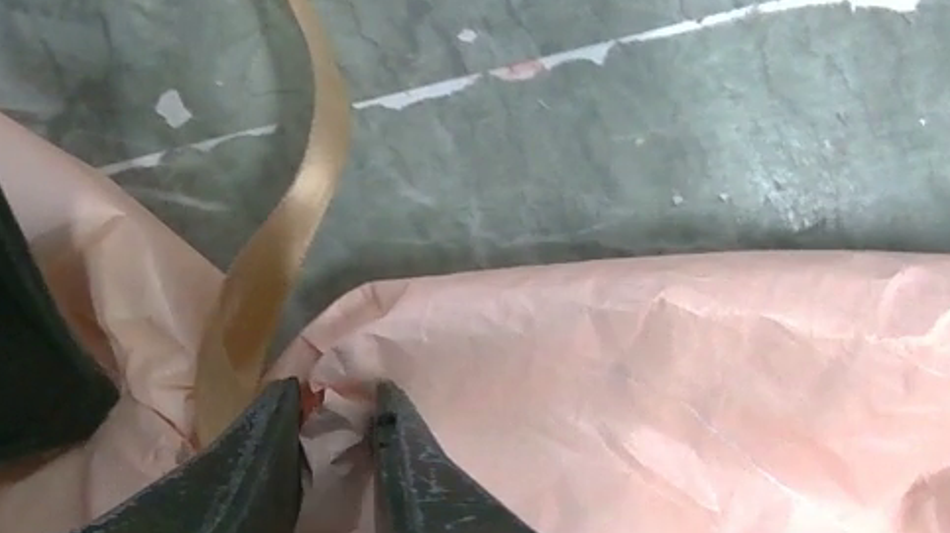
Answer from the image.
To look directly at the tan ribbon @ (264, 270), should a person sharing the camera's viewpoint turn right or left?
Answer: left
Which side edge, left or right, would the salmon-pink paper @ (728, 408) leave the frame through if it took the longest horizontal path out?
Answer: left
